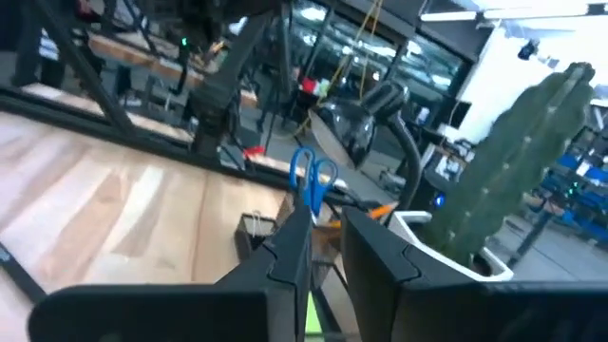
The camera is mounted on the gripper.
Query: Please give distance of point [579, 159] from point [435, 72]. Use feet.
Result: 7.8
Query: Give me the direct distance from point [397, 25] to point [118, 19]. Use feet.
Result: 14.7
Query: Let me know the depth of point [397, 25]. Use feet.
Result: 16.3
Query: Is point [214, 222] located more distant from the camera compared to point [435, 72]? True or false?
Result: False
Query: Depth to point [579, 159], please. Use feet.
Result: 12.5
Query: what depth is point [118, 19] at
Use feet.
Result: 5.2
